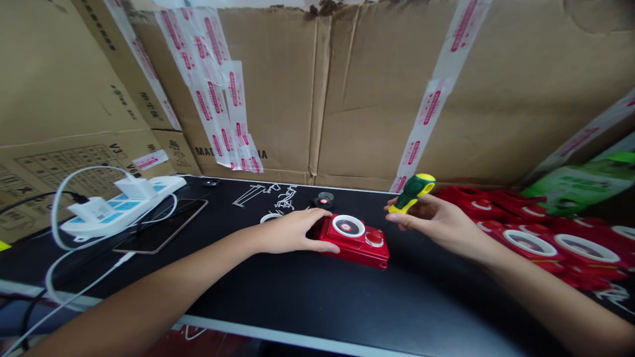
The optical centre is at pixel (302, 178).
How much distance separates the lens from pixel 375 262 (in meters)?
0.25

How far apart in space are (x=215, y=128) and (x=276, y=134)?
0.17 m

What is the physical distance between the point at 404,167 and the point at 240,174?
500 mm

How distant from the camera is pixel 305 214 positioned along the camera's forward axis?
26.5 centimetres

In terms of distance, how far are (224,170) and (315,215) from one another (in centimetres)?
38.7

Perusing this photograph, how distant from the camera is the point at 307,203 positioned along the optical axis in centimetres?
40.5

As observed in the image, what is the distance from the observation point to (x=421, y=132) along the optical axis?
0.37m

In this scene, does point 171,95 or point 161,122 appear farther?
point 161,122

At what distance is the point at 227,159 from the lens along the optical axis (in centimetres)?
48.2

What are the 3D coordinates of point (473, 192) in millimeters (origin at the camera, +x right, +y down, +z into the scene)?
(448, 48, 406)

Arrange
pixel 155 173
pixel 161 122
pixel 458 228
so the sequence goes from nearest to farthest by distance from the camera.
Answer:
pixel 458 228
pixel 161 122
pixel 155 173

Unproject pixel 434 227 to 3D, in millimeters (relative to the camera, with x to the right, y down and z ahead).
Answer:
(180, 89, 211)

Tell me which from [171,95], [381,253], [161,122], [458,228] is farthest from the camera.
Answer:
[161,122]

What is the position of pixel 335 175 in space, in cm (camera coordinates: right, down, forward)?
(10.5, -0.9, 48.6)

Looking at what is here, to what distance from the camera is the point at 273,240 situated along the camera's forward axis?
230 millimetres

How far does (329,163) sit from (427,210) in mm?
272

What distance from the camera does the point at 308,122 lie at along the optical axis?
385 millimetres

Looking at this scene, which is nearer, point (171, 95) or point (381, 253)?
point (381, 253)

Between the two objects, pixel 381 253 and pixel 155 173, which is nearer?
pixel 381 253

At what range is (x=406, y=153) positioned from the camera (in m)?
0.41

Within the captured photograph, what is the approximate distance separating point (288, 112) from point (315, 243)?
14.67 inches

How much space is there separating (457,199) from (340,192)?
0.30 meters

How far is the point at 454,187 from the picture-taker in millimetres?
418
